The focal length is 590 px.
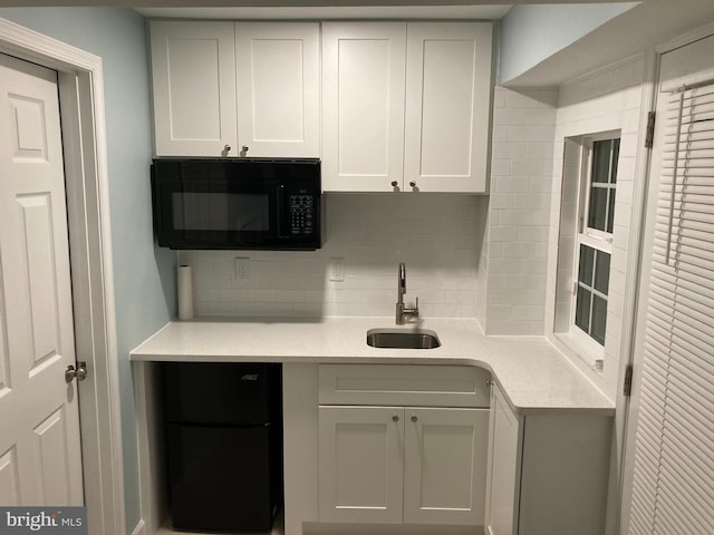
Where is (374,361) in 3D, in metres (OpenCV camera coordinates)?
(0.07, 0.40, 2.52)

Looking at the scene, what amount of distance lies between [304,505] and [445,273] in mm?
1334

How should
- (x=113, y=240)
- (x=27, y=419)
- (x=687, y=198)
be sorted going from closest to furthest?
1. (x=687, y=198)
2. (x=27, y=419)
3. (x=113, y=240)

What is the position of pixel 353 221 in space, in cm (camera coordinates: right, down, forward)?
(-2, -24, 307)

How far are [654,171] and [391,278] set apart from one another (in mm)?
1572

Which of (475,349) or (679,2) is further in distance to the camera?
(475,349)

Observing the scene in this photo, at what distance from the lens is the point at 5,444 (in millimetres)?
1792

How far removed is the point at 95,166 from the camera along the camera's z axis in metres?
2.10

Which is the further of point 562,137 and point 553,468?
point 562,137

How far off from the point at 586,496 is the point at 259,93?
2109mm

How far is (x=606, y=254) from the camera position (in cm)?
230

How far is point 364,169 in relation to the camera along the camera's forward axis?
8.93ft

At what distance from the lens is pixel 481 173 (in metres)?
2.72

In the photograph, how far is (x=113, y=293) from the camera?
7.38ft

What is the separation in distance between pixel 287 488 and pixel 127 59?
6.43 feet

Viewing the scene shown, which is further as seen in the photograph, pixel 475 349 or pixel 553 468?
pixel 475 349

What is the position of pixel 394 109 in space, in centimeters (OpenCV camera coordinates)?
(17, -71, 267)

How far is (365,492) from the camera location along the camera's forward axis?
2.64m

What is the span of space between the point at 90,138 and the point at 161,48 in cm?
76

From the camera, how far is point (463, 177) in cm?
273

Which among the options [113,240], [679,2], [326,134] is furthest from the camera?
[326,134]

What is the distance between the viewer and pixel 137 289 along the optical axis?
2.54m

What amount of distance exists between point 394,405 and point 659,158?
1.44 m
